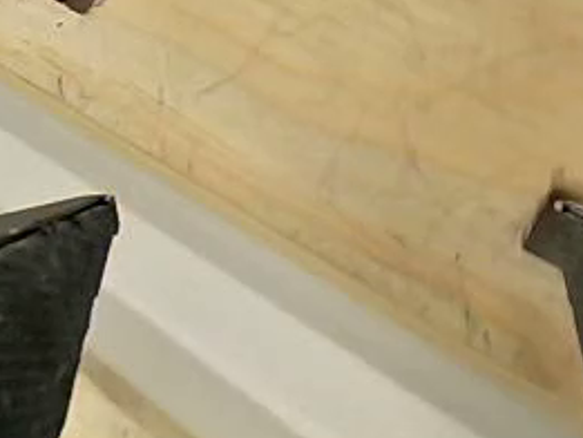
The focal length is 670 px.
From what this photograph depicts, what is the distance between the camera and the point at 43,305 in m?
0.083

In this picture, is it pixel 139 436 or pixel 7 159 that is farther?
pixel 7 159

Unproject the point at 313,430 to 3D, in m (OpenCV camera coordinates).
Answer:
(0.005, 0.042, 0.137)

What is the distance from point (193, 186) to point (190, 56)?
0.027 m

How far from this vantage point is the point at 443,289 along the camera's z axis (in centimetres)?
11.6

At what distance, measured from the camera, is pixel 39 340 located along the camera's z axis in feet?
0.267

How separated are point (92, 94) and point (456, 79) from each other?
0.076 metres

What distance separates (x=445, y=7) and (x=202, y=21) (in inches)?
2.02

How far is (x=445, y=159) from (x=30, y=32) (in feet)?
0.317

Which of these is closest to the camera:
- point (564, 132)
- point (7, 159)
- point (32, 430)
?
point (32, 430)

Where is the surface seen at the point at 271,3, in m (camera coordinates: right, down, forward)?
(-0.004, -0.045, 0.140)

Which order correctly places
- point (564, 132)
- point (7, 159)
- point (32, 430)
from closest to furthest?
point (32, 430) < point (564, 132) < point (7, 159)

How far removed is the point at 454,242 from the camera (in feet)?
0.382

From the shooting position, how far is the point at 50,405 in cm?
8.4

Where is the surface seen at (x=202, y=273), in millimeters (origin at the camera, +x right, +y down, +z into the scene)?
(-20, 12, 154)

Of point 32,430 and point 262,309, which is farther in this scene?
point 262,309

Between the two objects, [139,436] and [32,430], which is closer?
[32,430]

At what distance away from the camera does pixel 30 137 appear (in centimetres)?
17.7

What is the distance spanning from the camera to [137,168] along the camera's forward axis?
0.547ft

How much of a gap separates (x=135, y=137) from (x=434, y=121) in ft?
0.203

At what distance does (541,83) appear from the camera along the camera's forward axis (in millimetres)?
119

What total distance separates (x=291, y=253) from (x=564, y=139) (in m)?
0.055

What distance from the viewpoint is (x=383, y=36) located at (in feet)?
0.430
